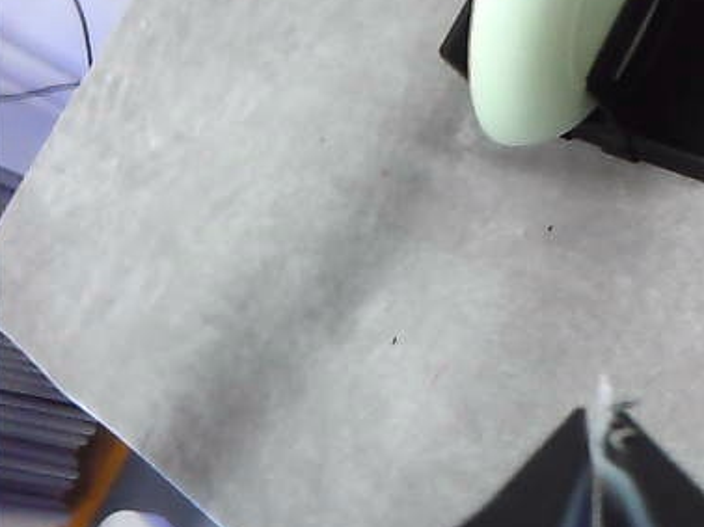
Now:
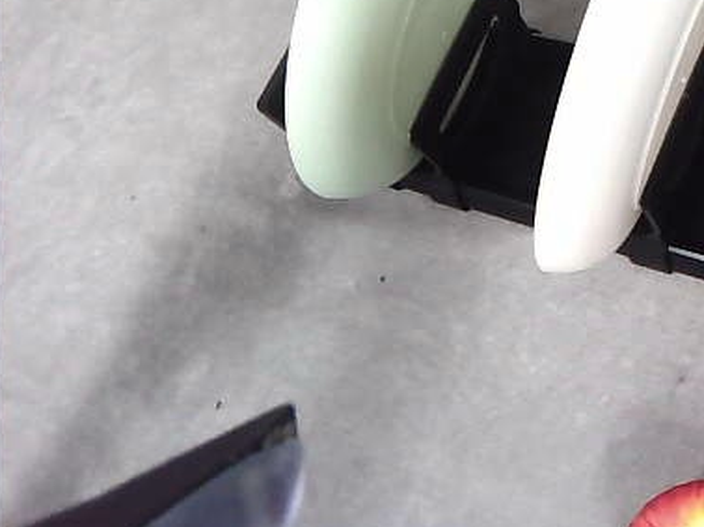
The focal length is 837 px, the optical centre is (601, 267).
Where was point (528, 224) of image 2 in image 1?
[701, 179]
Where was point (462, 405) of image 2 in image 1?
[625, 359]
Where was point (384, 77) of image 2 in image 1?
[565, 23]
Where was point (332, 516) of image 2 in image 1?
[496, 457]
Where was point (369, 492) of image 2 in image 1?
[531, 437]
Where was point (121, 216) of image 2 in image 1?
[312, 158]
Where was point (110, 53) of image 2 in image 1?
[304, 1]
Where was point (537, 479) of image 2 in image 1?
[698, 440]
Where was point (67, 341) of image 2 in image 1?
[263, 273]
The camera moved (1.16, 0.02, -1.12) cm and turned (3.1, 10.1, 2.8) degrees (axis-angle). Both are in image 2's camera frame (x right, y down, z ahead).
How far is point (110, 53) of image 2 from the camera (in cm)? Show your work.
Same point in image 1: (304, 1)
Lens distortion: small
Without the rotation = (304, 1) rotated by (-3.1, -10.1, -2.8) degrees = (118, 49)
Disparity in x = 118 - 110 = 8 px, too small to triangulate
Estimated depth ≈ 64.1 cm
